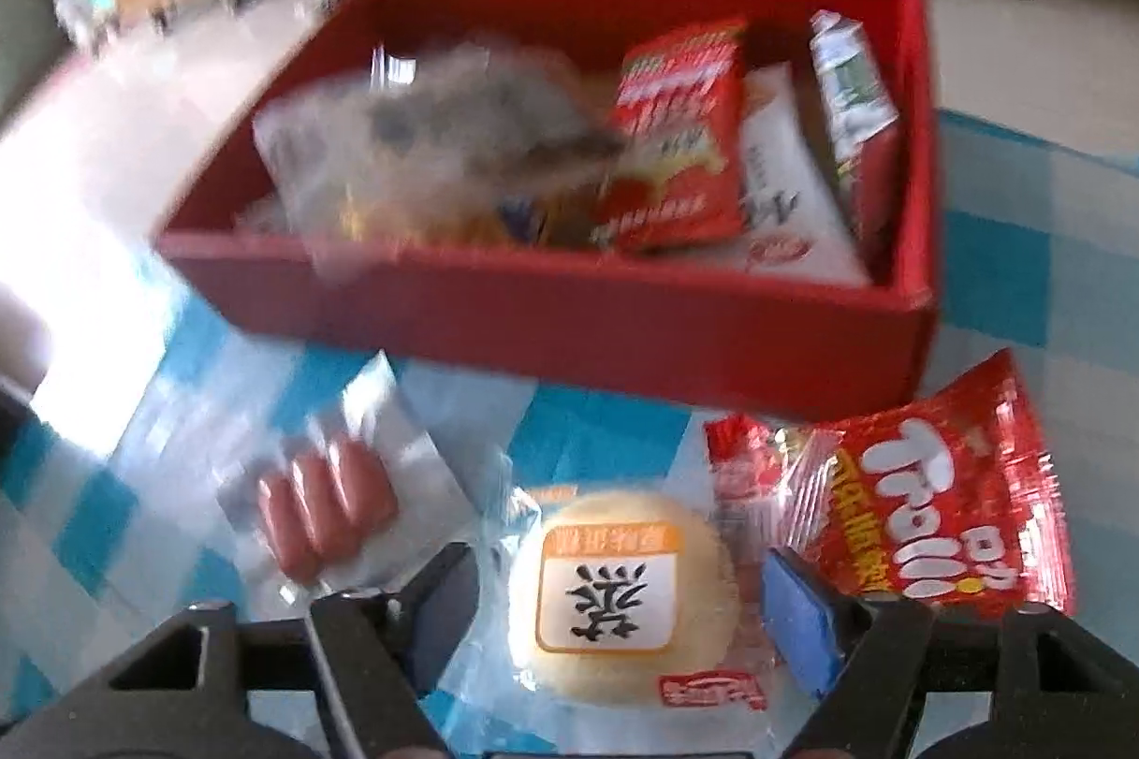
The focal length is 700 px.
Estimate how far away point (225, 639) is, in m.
0.073
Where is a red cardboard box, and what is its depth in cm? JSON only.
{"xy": [622, 324], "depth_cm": 19.0}
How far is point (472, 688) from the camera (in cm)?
19.9
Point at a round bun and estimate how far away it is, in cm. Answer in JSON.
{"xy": [571, 636], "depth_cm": 15.8}
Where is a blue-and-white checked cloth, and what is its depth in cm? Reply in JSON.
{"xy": [1117, 277], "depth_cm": 21.0}
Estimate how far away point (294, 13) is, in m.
1.106
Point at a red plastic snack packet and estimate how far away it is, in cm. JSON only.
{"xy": [680, 95], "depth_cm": 25.9}
